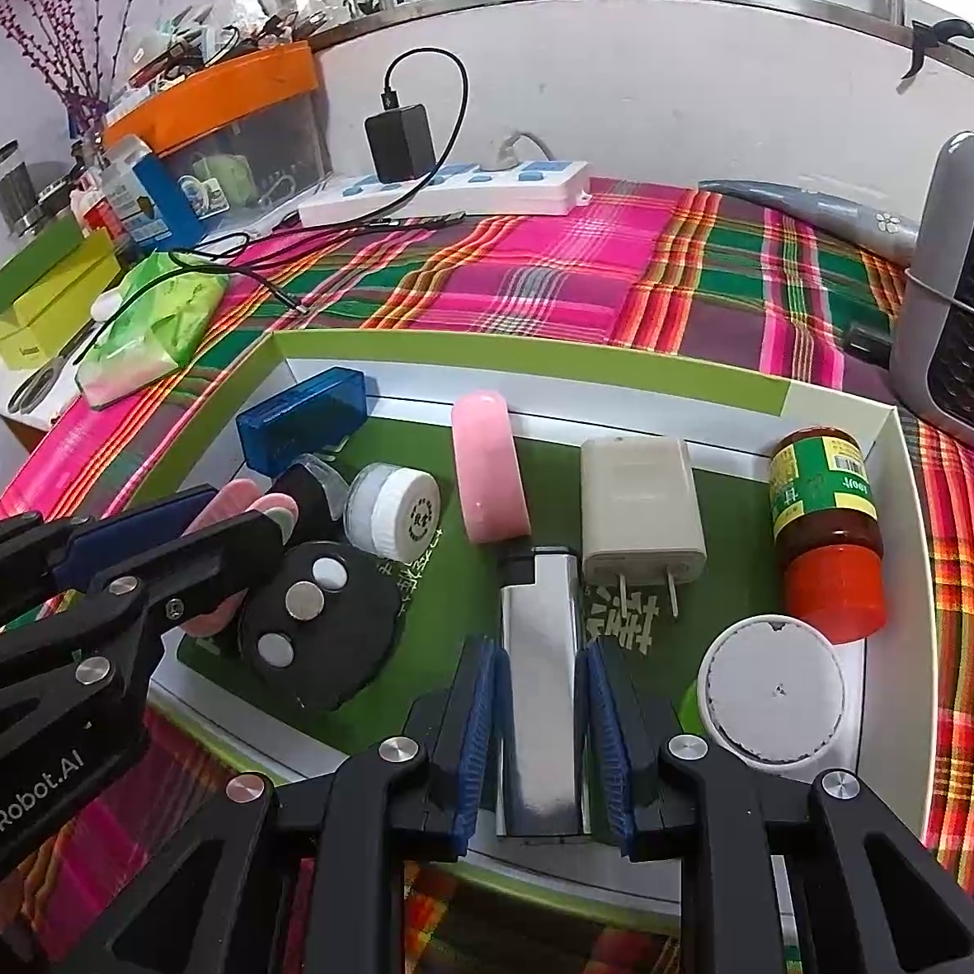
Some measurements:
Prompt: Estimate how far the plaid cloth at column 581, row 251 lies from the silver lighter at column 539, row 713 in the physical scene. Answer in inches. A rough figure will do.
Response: I get 10 in.

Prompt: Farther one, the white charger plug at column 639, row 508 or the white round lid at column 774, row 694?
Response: Farther: the white charger plug

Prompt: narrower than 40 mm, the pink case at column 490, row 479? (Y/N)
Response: Y.

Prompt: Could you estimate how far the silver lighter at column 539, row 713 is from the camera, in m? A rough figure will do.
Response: The camera is 0.11 m from the silver lighter at column 539, row 713.

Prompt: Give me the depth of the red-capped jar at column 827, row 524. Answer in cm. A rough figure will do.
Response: Close to 11 cm.

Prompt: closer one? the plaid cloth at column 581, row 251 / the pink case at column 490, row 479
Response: The pink case is nearer the lens.

